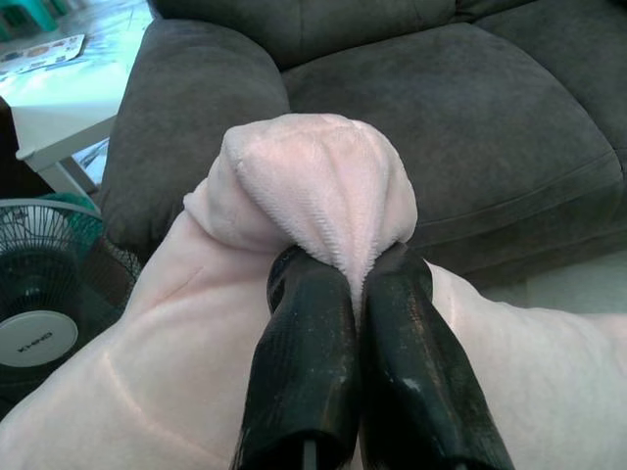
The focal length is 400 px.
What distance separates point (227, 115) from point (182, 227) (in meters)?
0.45

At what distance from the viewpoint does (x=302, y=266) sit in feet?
0.26

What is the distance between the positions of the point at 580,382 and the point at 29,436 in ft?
0.69

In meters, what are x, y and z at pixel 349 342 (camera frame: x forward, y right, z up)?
(0.061, 0.005, -0.017)

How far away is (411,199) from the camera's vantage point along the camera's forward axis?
107 millimetres

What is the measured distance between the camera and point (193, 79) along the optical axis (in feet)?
1.99

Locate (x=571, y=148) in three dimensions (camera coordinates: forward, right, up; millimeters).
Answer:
(609, 396, 128)

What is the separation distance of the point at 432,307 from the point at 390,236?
26 millimetres

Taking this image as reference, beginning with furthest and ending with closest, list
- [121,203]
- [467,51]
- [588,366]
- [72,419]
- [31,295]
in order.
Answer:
[467,51], [31,295], [121,203], [588,366], [72,419]

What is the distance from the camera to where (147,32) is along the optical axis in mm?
850

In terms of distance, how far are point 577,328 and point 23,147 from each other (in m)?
1.21

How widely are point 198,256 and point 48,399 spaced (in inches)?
2.87

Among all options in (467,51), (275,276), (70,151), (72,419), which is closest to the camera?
(275,276)

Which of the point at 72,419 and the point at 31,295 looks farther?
the point at 31,295

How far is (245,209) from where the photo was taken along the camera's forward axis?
99 mm

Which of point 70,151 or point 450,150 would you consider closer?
point 450,150

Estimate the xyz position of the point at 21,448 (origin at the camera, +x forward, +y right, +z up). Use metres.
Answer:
(0.128, -0.096, -0.071)

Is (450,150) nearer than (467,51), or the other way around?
(450,150)

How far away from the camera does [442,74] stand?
0.72 m

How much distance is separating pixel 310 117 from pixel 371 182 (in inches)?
1.22

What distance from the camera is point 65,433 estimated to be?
0.407 ft

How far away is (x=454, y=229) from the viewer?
1.980 feet

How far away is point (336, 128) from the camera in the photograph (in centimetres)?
10.0
